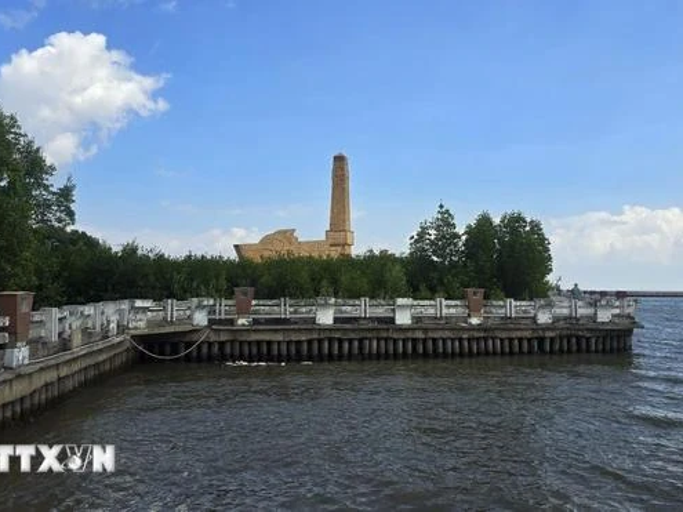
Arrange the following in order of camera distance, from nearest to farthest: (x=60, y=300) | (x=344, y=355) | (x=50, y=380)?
(x=50, y=380), (x=344, y=355), (x=60, y=300)

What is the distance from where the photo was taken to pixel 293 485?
11587mm

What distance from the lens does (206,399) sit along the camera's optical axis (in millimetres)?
19929

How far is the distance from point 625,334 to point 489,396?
18229 millimetres

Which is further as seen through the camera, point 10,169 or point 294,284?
point 294,284

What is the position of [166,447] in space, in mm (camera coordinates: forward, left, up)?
(14094, 3946, -4340)

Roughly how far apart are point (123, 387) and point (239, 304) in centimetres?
852

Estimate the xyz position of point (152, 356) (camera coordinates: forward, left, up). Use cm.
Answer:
(2900, 875, -468)

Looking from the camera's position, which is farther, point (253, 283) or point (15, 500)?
point (253, 283)

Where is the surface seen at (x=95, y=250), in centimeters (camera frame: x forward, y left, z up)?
(4770, 1859, 42)

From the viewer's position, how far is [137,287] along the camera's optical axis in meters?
43.1

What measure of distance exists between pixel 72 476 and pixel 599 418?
13870mm

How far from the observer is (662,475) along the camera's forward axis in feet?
40.3

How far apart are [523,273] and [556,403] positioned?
3152cm

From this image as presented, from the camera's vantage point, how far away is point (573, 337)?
3345 cm

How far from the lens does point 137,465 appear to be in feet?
41.8

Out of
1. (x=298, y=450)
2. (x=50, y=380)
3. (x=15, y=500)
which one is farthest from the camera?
(x=50, y=380)

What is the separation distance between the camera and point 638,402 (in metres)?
20.3

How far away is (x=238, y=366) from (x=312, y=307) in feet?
16.2

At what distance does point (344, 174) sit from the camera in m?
55.4

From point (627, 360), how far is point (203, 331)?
22058 mm

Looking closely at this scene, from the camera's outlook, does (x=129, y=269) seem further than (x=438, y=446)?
Yes

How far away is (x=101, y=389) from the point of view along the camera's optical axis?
852 inches
